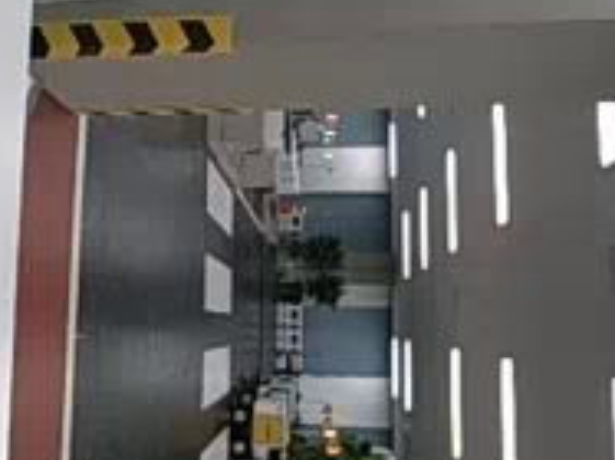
Q: What distance is pixel x=508, y=353 from the camera at?
A: 681 centimeters.
Q: How far off is pixel x=159, y=395 from whoever took this picture?
A: 486 centimeters.
Q: Answer this for the image: pixel x=185, y=369 closer to the camera than pixel x=310, y=126?
A: Yep.
Q: Let me know how far beyond pixel x=327, y=14 pixel x=412, y=234 sits along the viewing direction.
A: 868 centimeters.
Q: Camera-to-pixel x=54, y=287 range?
A: 291 centimeters.
Q: Next, the distance between pixel x=508, y=353 and pixel x=54, y=287.
A: 491 centimeters.
